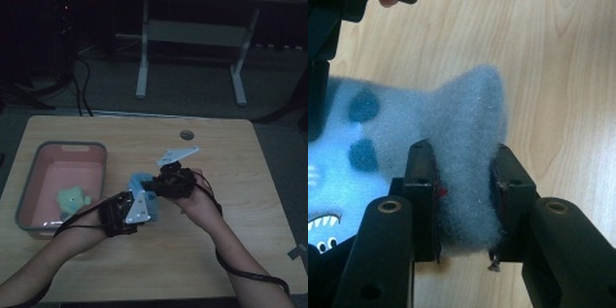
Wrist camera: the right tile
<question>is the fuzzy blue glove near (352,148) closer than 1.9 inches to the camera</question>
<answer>No.</answer>
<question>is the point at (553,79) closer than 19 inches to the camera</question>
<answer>Yes.</answer>
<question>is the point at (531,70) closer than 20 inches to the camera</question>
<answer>Yes.</answer>
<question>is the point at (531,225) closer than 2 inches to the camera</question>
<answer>No.</answer>
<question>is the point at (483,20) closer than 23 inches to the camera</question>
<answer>Yes.</answer>
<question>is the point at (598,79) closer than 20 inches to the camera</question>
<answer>Yes.</answer>
